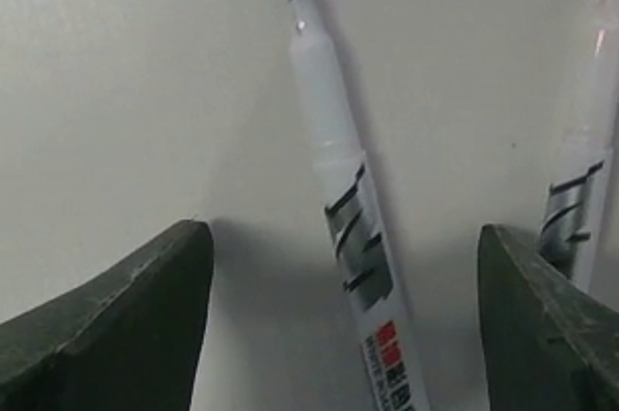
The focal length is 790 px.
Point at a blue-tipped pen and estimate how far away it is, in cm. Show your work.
Pixel: (361, 315)
Opposite edges: (349, 302), (402, 288)
Span in the image = √((402 - 349)² + (302 - 288)²) = 55 px
True span ≈ 1.0 cm
Distance from the camera = focal length × true span / span in the image = 790 × 1.0 / 55 = 14.4 cm
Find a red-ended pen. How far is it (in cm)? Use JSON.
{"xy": [589, 133], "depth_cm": 14.4}
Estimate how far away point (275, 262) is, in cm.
15.1
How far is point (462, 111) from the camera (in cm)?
14.5
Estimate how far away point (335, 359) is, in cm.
15.4
